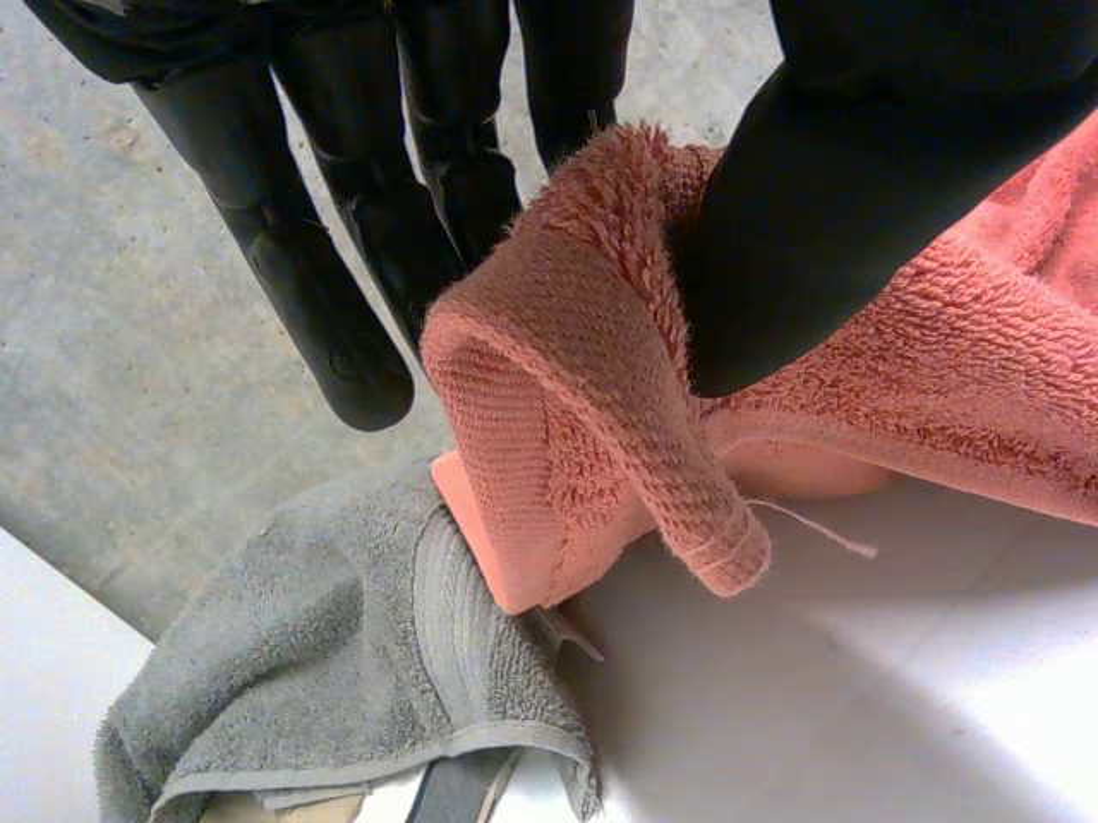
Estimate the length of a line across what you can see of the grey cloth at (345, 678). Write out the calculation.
True size ≈ 14.8 cm
Edge pixels: (344, 481), (346, 786)
Apparent size = √((346 - 344)² + (786 - 481)²) = 305 px
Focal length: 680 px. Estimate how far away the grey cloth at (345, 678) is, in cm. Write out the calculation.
Distance from the camera = focal length × true size / apparent size = 680 × 14.8 / 305 = 33.0 cm
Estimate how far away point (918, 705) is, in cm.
19.2
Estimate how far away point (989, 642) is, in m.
0.193
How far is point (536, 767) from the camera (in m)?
0.265
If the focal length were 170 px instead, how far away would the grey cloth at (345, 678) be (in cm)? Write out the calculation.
Distance from the camera = focal length × true size / apparent size = 170 × 14.8 / 305 = 8.2 cm
